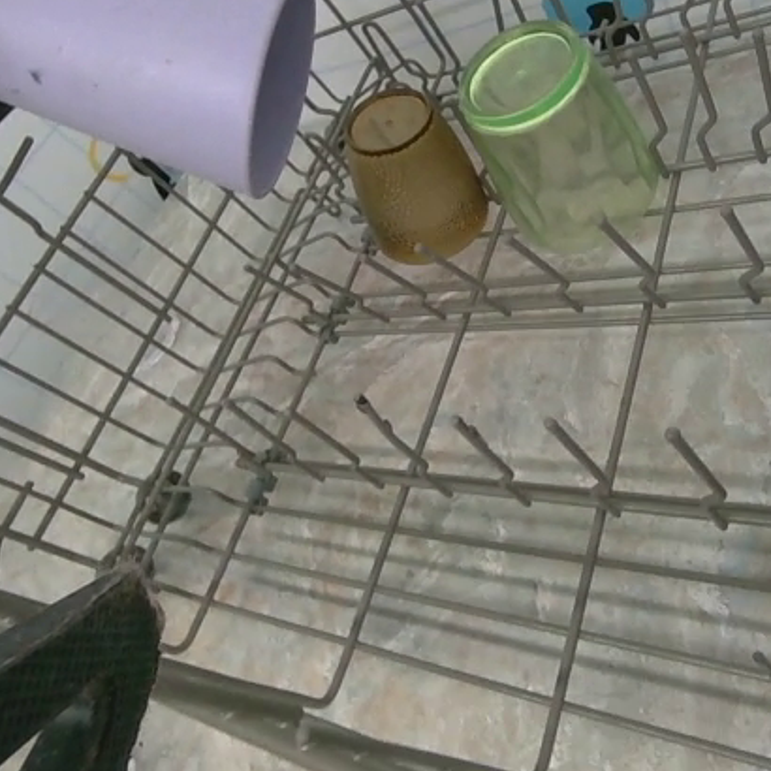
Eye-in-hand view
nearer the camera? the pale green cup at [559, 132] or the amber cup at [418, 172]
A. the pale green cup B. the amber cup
A. the pale green cup
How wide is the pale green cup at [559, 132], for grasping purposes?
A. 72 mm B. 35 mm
A. 72 mm
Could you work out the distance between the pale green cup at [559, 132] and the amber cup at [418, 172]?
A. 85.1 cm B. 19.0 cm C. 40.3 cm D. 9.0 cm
D. 9.0 cm
